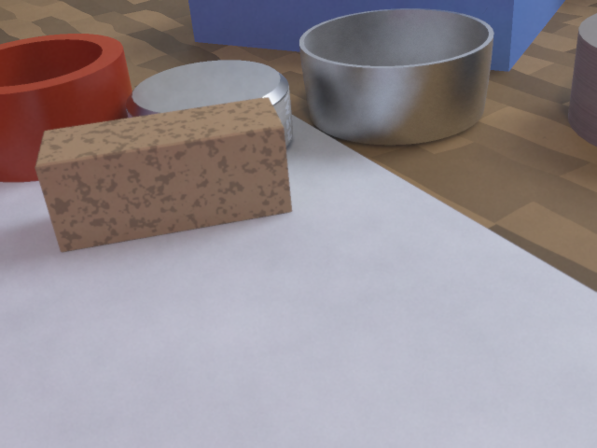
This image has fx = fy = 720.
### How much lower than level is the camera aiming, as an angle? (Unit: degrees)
31

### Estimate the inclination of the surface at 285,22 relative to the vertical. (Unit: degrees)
0

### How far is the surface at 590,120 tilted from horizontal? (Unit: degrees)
90

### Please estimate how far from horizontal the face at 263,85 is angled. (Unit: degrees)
0

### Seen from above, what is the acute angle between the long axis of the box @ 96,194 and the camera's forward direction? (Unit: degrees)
81

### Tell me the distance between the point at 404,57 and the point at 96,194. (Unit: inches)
9.1

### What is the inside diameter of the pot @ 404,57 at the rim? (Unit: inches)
3.9

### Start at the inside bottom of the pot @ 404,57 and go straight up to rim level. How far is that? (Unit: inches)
1.6

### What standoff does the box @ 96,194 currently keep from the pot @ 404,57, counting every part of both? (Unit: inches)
1.9

